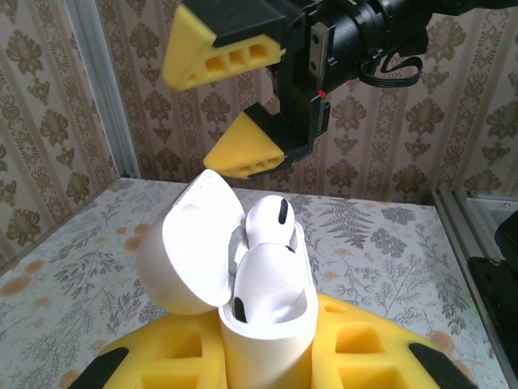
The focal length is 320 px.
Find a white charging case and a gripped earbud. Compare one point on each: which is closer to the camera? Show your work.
White charging case: at (191, 251), depth ≈ 6.3 cm
Gripped earbud: at (270, 219), depth ≈ 9.2 cm
Comparison: 6.3 < 9.2
Closer to the camera: white charging case
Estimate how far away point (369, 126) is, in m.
0.630
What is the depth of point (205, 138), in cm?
73.4
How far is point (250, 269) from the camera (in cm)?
6.8
